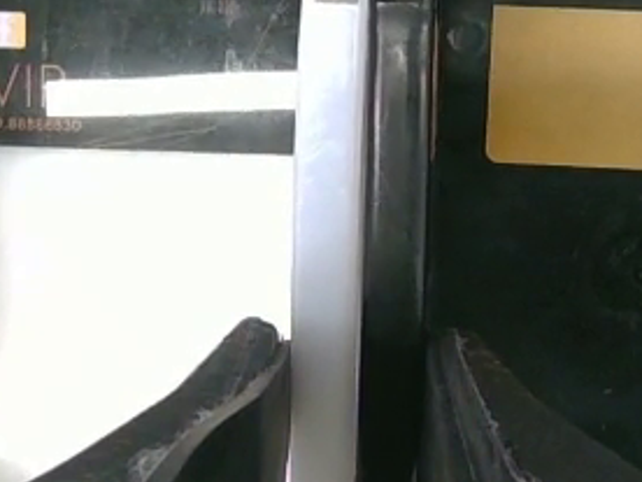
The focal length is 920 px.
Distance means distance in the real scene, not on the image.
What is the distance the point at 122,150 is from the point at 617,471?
16.6 centimetres

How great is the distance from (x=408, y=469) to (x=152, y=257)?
4.12 inches

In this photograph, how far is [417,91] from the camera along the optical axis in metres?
0.137

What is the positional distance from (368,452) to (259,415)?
4.2 centimetres

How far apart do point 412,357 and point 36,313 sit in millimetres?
122

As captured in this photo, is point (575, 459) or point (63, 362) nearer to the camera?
point (575, 459)

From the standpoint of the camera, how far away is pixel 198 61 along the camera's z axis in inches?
8.61

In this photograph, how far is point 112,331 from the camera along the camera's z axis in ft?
0.746

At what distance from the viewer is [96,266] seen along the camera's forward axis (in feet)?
0.744

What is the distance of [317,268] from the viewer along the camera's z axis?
0.467 ft

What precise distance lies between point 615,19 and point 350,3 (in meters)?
0.088

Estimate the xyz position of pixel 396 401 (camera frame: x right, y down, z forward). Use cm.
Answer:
(1.2, 2.5, 14.0)

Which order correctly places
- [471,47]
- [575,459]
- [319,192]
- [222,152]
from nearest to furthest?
[575,459] < [319,192] < [471,47] < [222,152]

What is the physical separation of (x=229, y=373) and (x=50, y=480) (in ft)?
0.116

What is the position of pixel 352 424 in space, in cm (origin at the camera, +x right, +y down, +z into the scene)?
(0.5, 2.9, 14.3)

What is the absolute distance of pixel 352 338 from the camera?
14.2cm

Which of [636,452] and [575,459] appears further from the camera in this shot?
[636,452]

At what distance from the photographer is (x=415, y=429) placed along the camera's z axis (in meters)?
0.140

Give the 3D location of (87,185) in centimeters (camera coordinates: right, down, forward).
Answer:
(-5.6, -1.3, 22.6)

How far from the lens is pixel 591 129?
203 millimetres

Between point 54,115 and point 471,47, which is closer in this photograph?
point 471,47

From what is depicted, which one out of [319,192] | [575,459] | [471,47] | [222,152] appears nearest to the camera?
[575,459]

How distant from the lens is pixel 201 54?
0.218m
